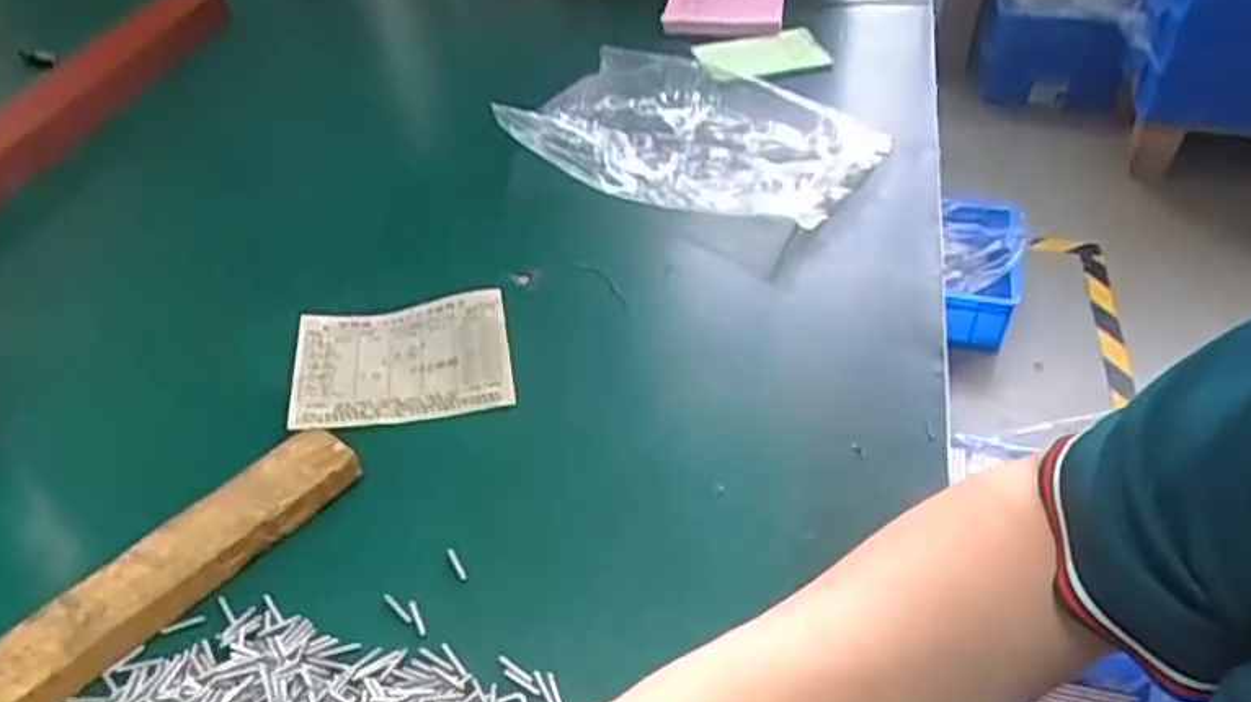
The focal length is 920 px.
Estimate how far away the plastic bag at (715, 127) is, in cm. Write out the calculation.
Edges: (494, 105), (851, 193)
Real span ≈ 24.8 cm
Apparent span = √((851 - 494)² + (193 - 105)²) = 368 px
Depth = focal length · real span / apparent span = 920 · 24.8 / 368 = 62.0 cm
